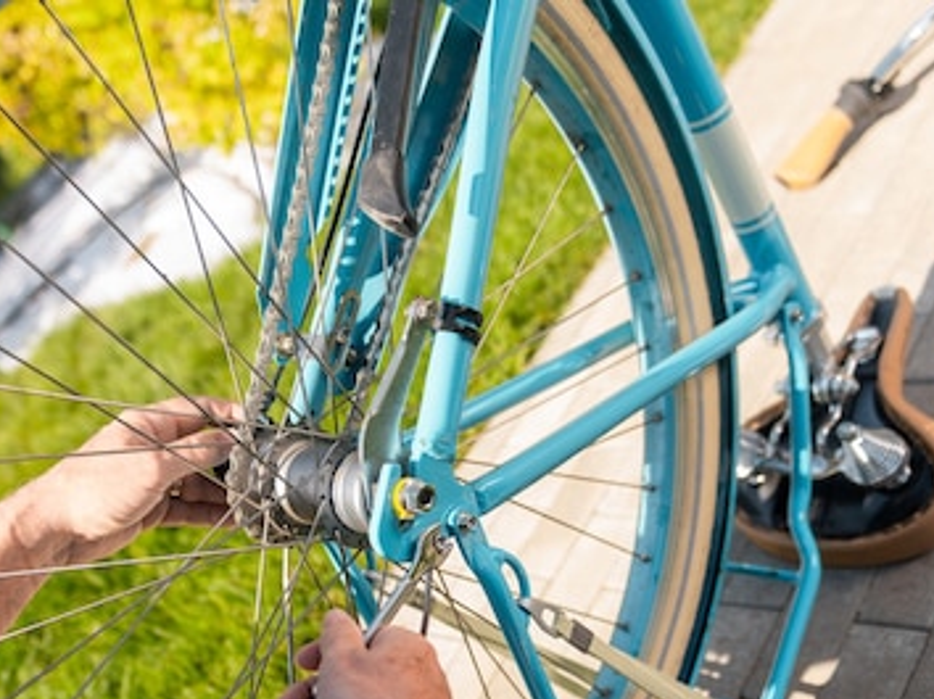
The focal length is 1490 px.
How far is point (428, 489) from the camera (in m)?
0.90
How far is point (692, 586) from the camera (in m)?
1.17
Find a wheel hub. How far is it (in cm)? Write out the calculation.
Location: (299, 486)
Edges: (230, 470), (368, 502)
Apparent size = sqrt((368 - 230)^2 + (502 - 470)^2) = 142 px
True size ≈ 9.0 cm
Distance from the camera = focal length * true size / apparent size = 1490 * 9.0 / 142 = 94.4 cm
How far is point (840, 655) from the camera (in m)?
1.26
